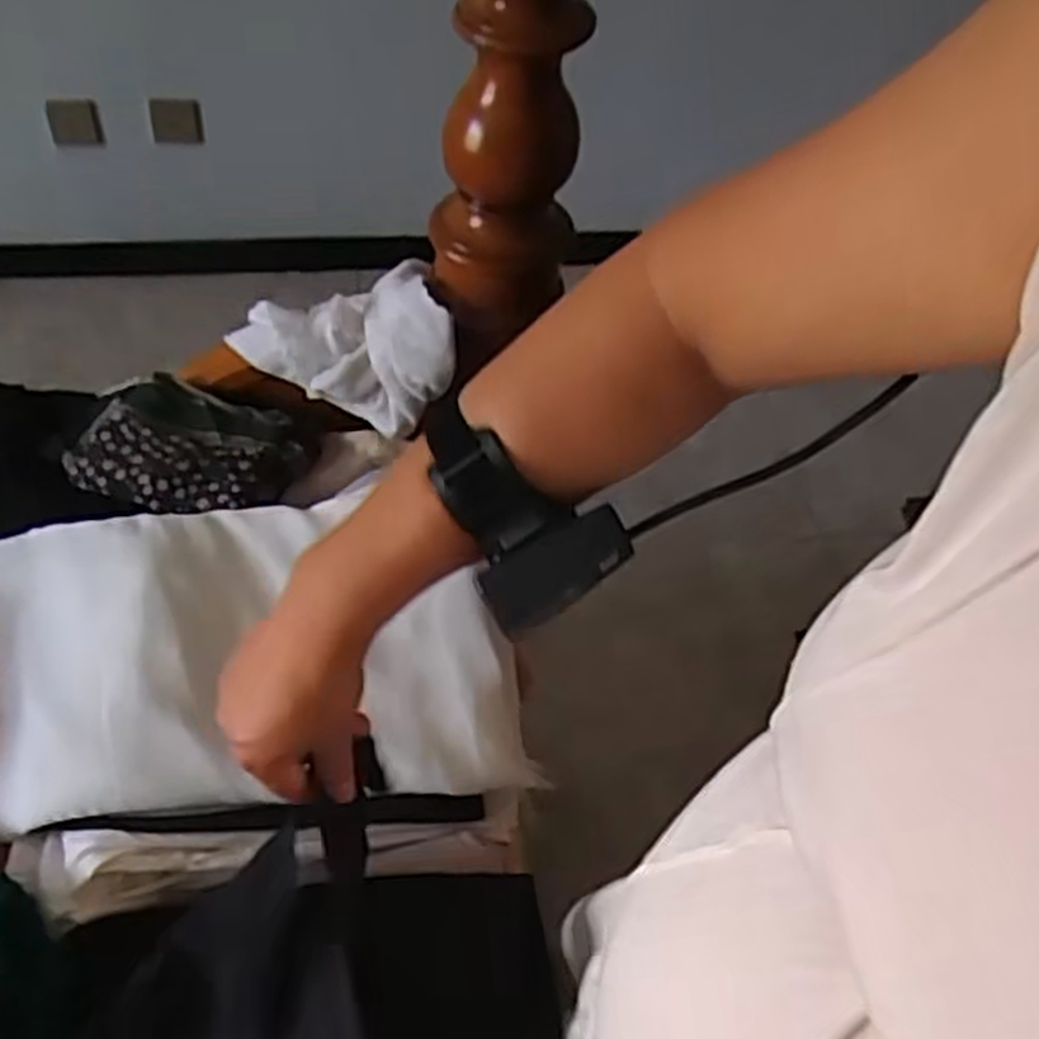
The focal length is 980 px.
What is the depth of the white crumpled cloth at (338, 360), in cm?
89.7
